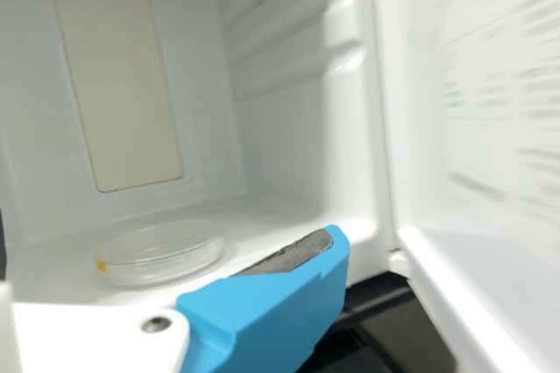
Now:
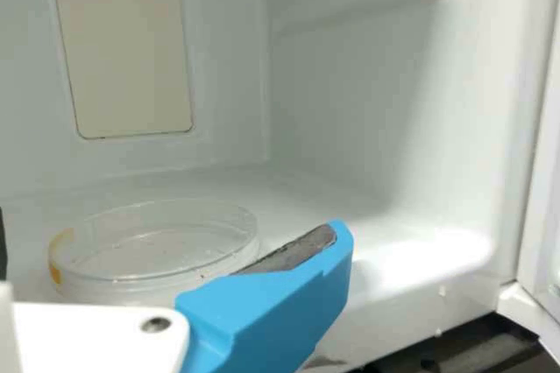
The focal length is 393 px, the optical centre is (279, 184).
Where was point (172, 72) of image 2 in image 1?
[164, 135]
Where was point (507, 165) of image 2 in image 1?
[374, 172]
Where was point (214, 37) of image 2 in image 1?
[193, 106]
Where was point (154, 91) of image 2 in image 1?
[152, 151]
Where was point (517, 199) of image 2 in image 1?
[385, 193]
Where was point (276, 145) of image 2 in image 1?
[250, 181]
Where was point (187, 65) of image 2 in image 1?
[174, 129]
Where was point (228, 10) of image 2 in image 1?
[201, 86]
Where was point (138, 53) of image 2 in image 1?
[138, 125]
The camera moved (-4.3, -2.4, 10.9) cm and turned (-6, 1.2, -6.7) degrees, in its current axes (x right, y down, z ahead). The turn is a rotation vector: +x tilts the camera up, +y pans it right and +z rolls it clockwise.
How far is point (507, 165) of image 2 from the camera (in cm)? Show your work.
Match in image 1: (374, 172)
Lens distortion: small
Corrected for the turn = (374, 172) rotated by (6, -1.2, 6.7) degrees = (369, 142)
Parallax in x = 369 - 507 = -138 px
Pixels from centre = 369 - 279 = 90 px
Depth = (focal length × move right - pixels from centre × move ahead) / parallax = (393 × (-4.3) - 90 × 10.9) / (-138) = (-1689.9 - 981) / (-138) = -2670.9 / (-138) = 19.4 cm
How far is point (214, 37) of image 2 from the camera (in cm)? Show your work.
Match in image 1: (193, 106)
Lens distortion: small
Corrected for the turn = (193, 106) rotated by (6, -1.2, 6.7) degrees = (194, 51)
Parallax in x = 194 - 214 = -20 px
Pixels from centre = 194 - 279 = -85 px
Depth = (focal length × move right - pixels from centre × move ahead) / parallax = (393 × (-4.3) - (-85) × 10.9) / (-20) = (-1689.9 - (-926.5)) / (-20) = -763.4 / (-20) = 38.2 cm
